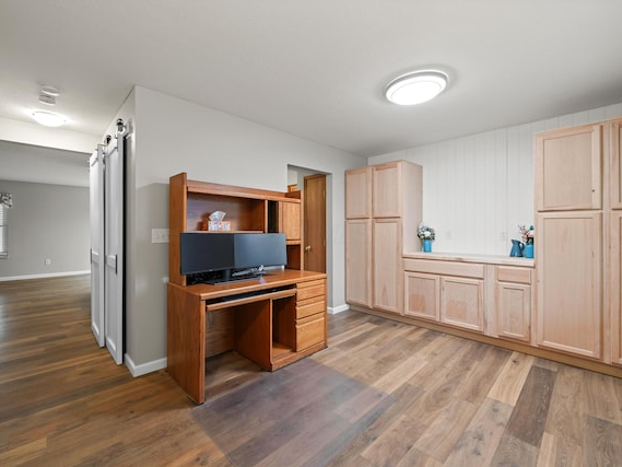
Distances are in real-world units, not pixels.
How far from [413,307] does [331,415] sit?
7.08 ft

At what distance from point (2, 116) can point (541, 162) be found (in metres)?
5.62

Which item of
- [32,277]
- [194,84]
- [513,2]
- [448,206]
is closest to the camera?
[513,2]

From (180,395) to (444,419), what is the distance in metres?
1.86

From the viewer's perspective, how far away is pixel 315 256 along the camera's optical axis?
4568 millimetres

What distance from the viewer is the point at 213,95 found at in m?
2.62

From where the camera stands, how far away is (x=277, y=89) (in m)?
2.53

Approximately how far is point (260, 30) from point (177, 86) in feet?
3.51

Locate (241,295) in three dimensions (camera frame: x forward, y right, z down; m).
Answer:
(2.32, -0.58, 0.51)

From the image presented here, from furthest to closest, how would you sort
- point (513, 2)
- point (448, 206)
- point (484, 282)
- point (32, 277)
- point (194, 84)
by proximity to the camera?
point (32, 277) → point (448, 206) → point (484, 282) → point (194, 84) → point (513, 2)

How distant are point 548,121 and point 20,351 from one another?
610 centimetres

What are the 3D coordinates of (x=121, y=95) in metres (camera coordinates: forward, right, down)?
(2.60, -1.76, -1.28)

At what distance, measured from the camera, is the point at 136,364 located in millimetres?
2395

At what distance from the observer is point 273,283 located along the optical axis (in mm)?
2487

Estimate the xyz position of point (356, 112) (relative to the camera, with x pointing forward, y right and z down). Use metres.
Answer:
(3.05, 0.48, -1.28)

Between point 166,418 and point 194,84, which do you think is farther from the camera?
point 194,84

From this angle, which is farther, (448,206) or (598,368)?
(448,206)

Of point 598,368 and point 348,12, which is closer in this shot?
point 348,12

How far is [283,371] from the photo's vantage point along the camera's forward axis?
2.52 metres

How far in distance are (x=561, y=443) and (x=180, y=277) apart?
275 cm

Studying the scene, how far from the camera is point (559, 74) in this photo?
2357 millimetres

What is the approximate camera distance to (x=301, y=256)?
10.7 ft

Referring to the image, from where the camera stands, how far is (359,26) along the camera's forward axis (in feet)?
5.83
